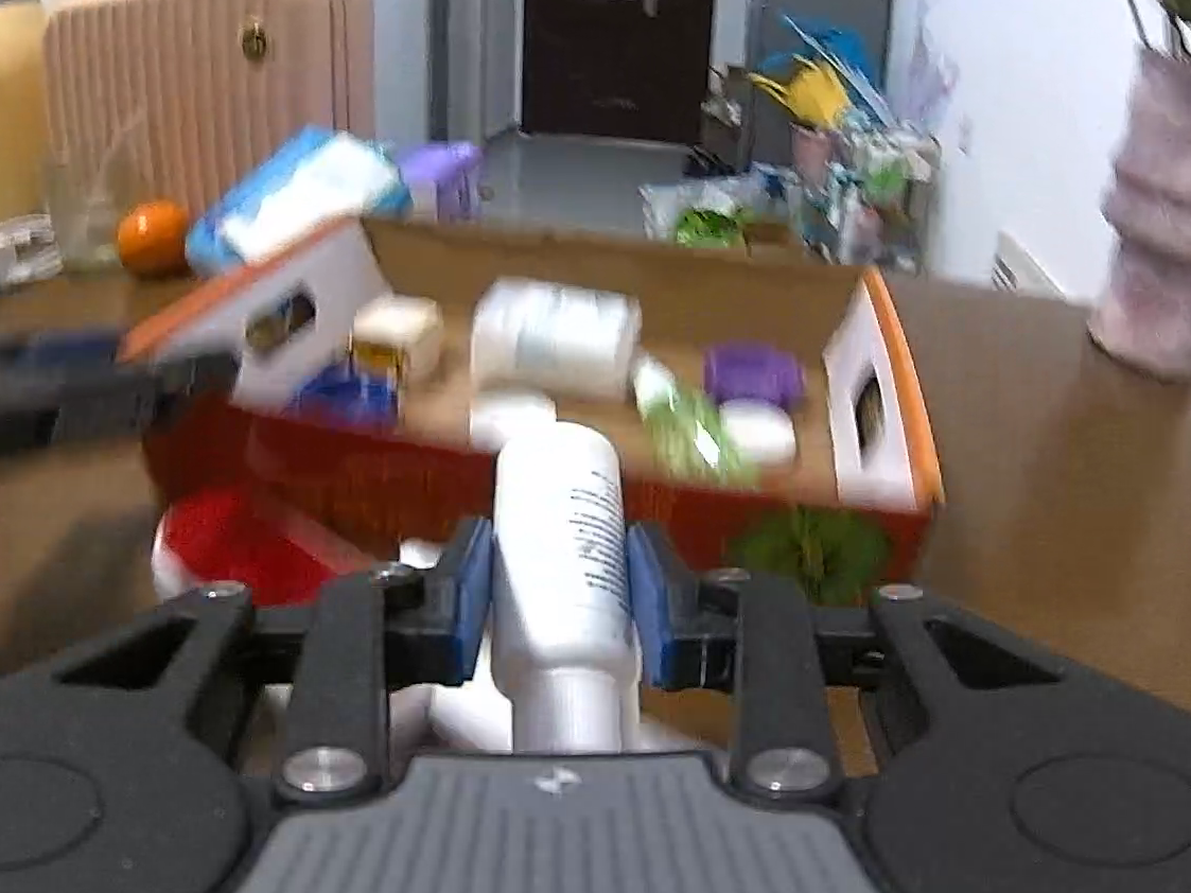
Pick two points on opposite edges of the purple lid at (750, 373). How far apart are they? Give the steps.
Actual span ≈ 5.4 cm
Opposite edges: (704, 369), (803, 379)
Apparent span = √((803 − 704)² + (379 − 369)²) = 100 px
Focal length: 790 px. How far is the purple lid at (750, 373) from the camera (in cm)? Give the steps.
Distance = focal length × actual span / apparent span = 790 × 5.4 / 100 = 42.7 cm
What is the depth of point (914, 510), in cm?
23.3
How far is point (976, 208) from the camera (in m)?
1.579
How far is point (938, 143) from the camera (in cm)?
189.9
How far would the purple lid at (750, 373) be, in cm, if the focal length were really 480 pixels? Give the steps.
Distance = focal length × actual span / apparent span = 480 × 5.4 / 100 = 25.9 cm
